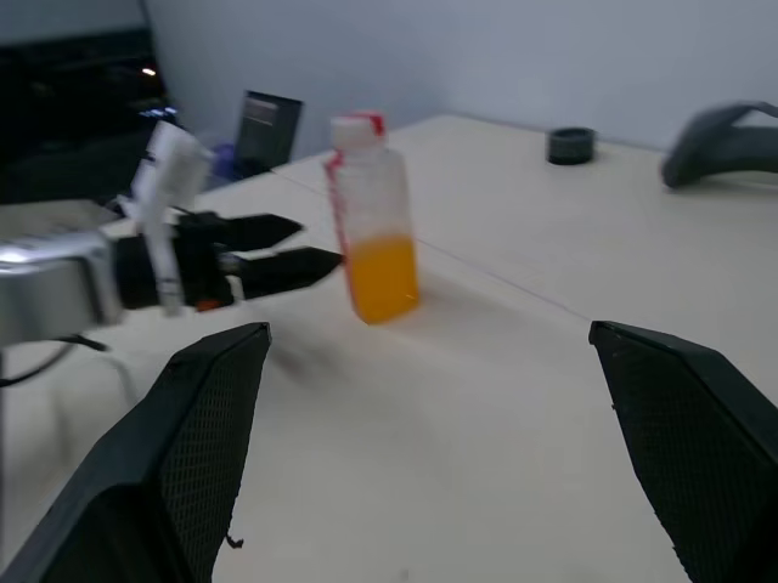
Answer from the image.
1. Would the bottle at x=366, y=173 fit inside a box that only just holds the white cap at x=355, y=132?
no
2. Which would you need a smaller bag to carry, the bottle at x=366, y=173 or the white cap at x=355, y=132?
the white cap
